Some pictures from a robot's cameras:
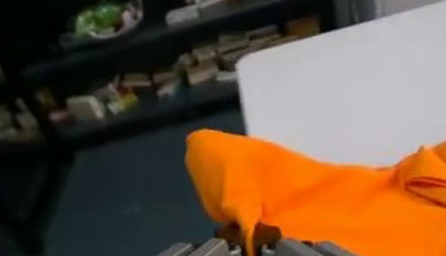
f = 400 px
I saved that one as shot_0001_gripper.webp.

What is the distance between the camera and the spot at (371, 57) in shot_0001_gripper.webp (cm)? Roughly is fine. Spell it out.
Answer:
Fifty-one centimetres
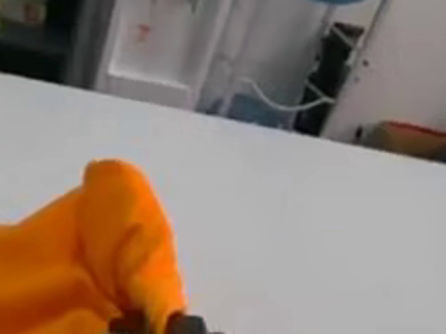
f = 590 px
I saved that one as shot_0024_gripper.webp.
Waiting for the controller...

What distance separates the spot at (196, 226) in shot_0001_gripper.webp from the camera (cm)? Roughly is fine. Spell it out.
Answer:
One hundred forty-five centimetres
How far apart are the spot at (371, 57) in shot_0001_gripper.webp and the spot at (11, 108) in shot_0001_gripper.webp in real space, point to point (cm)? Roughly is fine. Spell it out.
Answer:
Two hundred centimetres
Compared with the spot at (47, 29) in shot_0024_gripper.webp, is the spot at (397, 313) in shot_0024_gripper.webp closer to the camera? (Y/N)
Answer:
Y
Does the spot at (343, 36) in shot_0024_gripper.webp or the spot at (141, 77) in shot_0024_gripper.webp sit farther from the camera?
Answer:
The spot at (343, 36) in shot_0024_gripper.webp
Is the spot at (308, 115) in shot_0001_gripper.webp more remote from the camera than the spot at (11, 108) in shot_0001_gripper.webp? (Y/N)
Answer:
N
